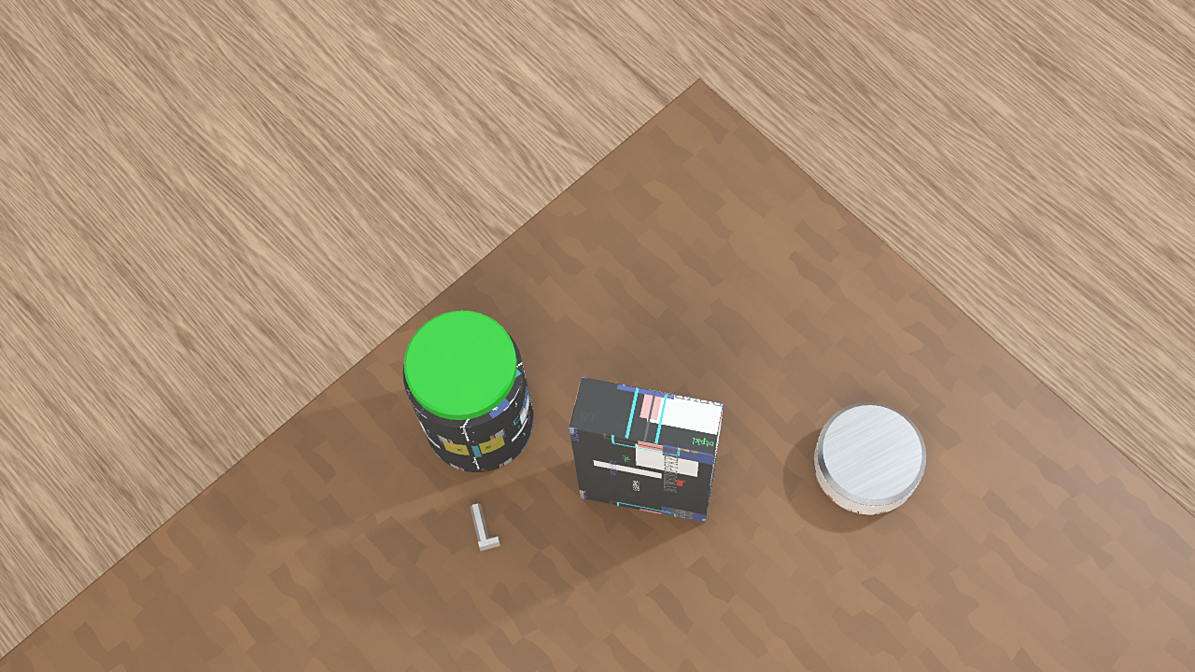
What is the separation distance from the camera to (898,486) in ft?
3.725

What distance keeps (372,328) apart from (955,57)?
1000 mm

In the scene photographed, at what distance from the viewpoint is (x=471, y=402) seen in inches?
41.87

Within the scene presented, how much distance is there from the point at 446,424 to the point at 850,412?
32.1 cm

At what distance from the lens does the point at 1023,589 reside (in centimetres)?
113.7

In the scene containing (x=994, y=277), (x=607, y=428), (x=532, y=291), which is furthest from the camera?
(x=994, y=277)

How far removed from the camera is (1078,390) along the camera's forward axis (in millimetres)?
2089

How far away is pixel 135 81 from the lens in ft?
7.677

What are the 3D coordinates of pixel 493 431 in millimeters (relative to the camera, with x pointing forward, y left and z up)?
(1103, 78, -72)

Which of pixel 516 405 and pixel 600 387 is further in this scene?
pixel 516 405

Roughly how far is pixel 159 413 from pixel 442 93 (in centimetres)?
65.6

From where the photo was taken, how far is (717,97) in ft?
4.307

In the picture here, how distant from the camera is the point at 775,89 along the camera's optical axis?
229.4 cm

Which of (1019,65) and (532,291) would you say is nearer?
(532,291)

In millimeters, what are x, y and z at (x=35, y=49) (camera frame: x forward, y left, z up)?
(2369, 908, 462)

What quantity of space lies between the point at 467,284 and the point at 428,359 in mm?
186

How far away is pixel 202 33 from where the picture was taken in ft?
7.777
